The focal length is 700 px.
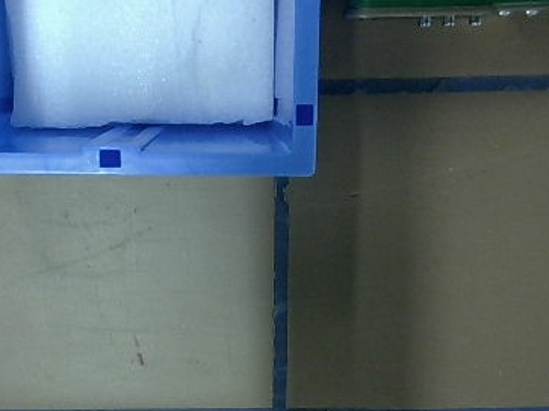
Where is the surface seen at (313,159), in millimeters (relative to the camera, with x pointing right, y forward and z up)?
(19, 346, 22)

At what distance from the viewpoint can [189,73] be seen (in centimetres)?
43.9

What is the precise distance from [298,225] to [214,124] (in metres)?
0.099

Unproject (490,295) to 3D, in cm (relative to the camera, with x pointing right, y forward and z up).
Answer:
(15.2, 51.4, -6.4)

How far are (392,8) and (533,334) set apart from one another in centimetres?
26.4

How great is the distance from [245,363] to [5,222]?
200 mm

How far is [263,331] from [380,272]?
9.3 centimetres

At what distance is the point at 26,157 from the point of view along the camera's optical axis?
335 mm

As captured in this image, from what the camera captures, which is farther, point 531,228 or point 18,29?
point 531,228

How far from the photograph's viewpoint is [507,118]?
0.493m

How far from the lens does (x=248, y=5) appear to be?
0.435 metres

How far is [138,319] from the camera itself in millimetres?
498

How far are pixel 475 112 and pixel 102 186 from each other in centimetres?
25.9

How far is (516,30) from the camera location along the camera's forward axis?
0.484 metres

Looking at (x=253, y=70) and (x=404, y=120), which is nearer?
(x=253, y=70)

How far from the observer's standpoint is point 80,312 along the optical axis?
0.494 meters

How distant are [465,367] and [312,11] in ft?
0.999

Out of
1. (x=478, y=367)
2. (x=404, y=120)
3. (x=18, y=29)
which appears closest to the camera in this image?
(x=18, y=29)

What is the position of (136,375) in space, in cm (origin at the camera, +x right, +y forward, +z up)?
(-10.1, 50.5, -12.5)

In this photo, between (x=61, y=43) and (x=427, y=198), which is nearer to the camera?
(x=61, y=43)

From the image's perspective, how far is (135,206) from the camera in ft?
1.587

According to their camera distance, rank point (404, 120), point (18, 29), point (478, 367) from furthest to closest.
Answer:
point (478, 367)
point (404, 120)
point (18, 29)

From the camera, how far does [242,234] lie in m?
0.493
